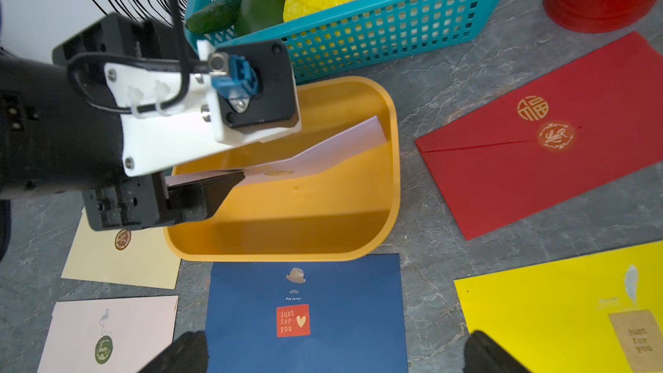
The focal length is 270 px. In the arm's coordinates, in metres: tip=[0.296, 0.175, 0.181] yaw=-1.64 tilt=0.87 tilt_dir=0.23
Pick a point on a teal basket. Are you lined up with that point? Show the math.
Teal basket: at (431, 14)
Spot straight below the gripper: (399, 317)
Gap right in the picture ≈ 0.057 m
Gap up in the picture ≈ 0.252 m
Picture right, in the arm's axes = (cos(yaw), sin(yaw)) = (cos(-1.64), sin(-1.64)) = (-0.069, -0.998)
Picture up, in the arm's axes = (-sin(yaw), cos(yaw)) = (0.998, -0.069)
Move = gap right × picture right + gap up × picture up = 0.057 × (-0.069, -0.998) + 0.252 × (0.998, -0.069) = (0.248, -0.074) m
Goal = tip + move = (0.296, 0.175) + (0.248, -0.074) = (0.544, 0.101) m
Distance to move = √(0.248² + (-0.074)²) = 0.259 m
Lined up (within 0.02 m)? 0.259 ≥ 0.02, so no
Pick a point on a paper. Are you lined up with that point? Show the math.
Paper: at (348, 352)
Spot straight below the gripper: (399, 317)
Gap right in the picture ≈ -0.049 m
Gap up in the picture ≈ -0.028 m
Picture right, in the arm's axes = (cos(yaw), sin(yaw)) = (cos(-1.64), sin(-1.64)) = (-0.069, -0.998)
Picture up, in the arm's axes = (-sin(yaw), cos(yaw)) = (0.998, -0.069)
Move = gap right × picture right + gap up × picture up = -0.049 × (-0.069, -0.998) + (-0.028) × (0.998, -0.069) = (-0.025, 0.051) m
Goal = tip + move = (0.296, 0.175) + (-0.025, 0.051) = (0.271, 0.226) m
Distance to move = √((-0.025)² + 0.051²) = 0.057 m
Lined up (within 0.02 m)? 0.057 ≥ 0.02, so no
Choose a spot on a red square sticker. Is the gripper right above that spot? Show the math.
Red square sticker: at (292, 315)
Spot straight below the gripper: (399, 317)
Gap right in the picture ≈ -0.109 m
Gap up in the picture ≈ -0.001 m
Picture right, in the arm's axes = (cos(yaw), sin(yaw)) = (cos(-1.64), sin(-1.64)) = (-0.069, -0.998)
Picture up, in the arm's axes = (-sin(yaw), cos(yaw)) = (0.998, -0.069)
Move = gap right × picture right + gap up × picture up = -0.109 × (-0.069, -0.998) + (-0.001) × (0.998, -0.069) = (0.007, 0.109) m
Goal = tip + move = (0.296, 0.175) + (0.007, 0.109) = (0.303, 0.284) m
Distance to move = √(0.007² + 0.109²) = 0.109 m
Lined up (within 0.02 m)? 0.109 ≥ 0.02, so no
